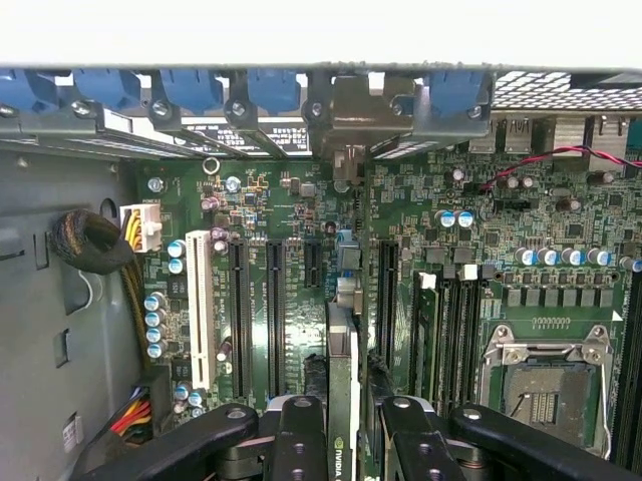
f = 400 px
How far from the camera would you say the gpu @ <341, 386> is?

13.4 centimetres.

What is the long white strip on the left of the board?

an expansion slot

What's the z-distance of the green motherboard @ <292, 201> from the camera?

21.4 centimetres.

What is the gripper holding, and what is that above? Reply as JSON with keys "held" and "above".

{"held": "graphics card", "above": "motherboard"}

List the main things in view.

motherboard, graphics card, CPU socket, cables, computer case, gripper

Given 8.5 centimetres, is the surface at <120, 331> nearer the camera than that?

No.

